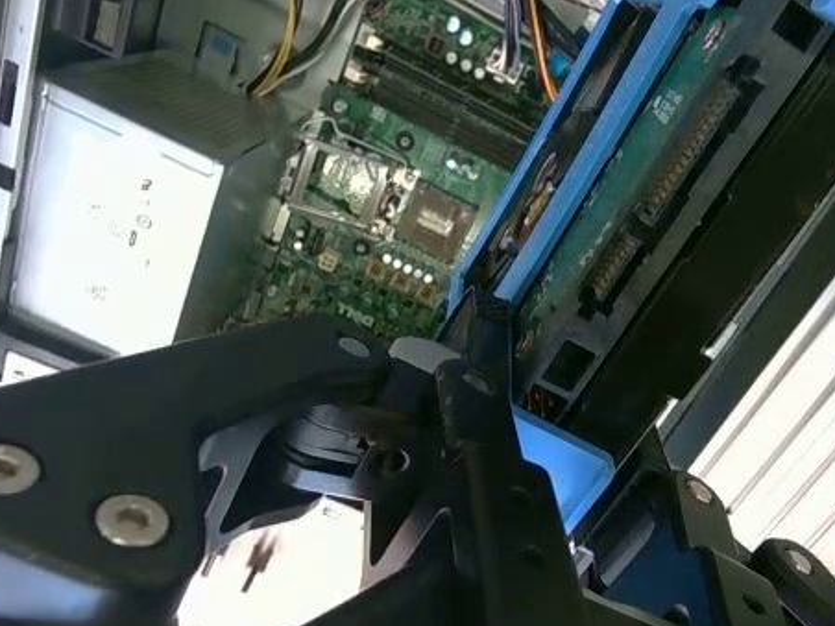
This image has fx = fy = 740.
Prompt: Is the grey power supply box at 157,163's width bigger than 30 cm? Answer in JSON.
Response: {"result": false}

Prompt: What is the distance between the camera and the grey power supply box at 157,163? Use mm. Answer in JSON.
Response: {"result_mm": 319}

